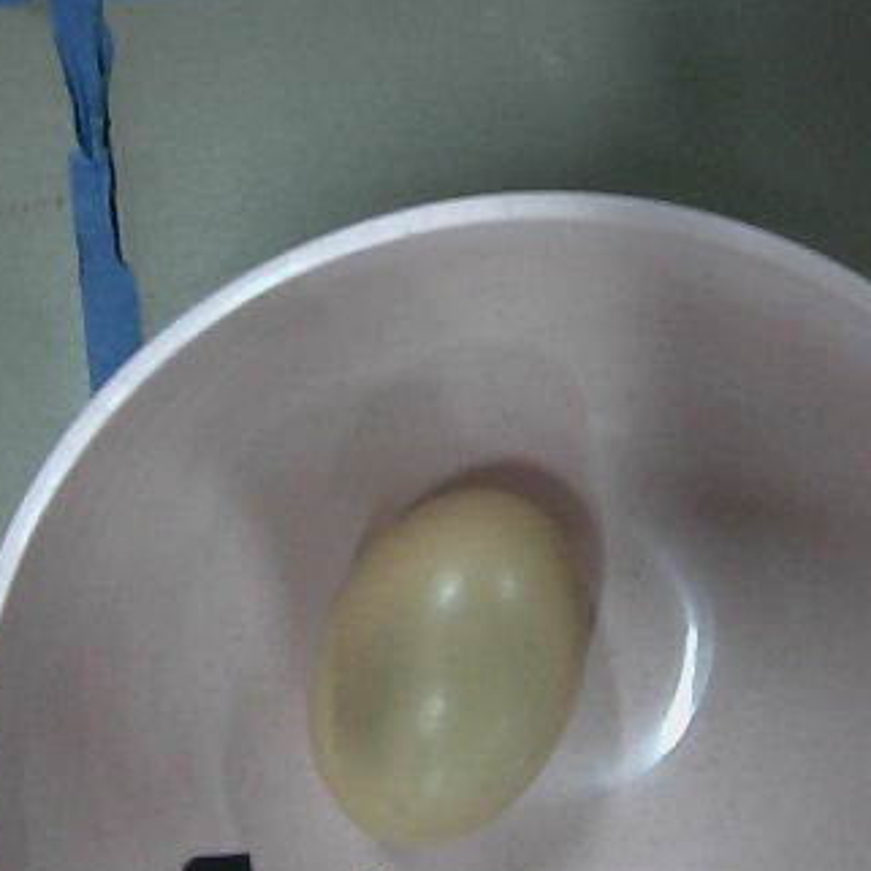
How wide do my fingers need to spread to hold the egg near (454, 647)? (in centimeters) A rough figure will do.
4 cm.
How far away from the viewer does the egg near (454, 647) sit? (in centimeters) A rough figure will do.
19 cm.
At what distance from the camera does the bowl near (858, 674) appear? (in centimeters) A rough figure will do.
21 cm.
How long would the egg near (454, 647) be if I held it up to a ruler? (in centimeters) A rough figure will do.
6 cm.
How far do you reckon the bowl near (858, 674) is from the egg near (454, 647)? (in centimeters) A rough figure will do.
7 cm.
